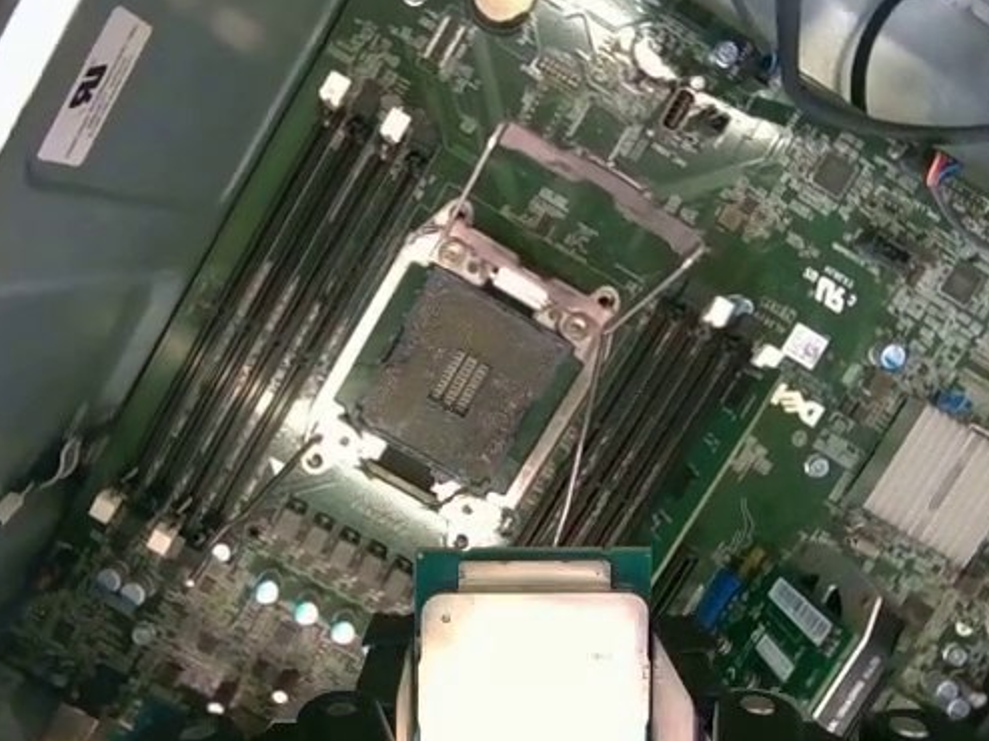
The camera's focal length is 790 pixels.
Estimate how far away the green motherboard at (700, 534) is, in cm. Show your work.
True size ≈ 30.9 cm
Edge pixels: (209, 254), (985, 697)
Size in pixels = √((985 − 209)² + (697 − 254)²) = 894 px
Distance from the camera = focal length × true size ÷ size in pixels = 790 × 30.9 ÷ 894 = 27.3 cm
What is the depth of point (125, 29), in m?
0.140
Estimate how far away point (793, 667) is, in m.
0.218
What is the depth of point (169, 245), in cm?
22.5
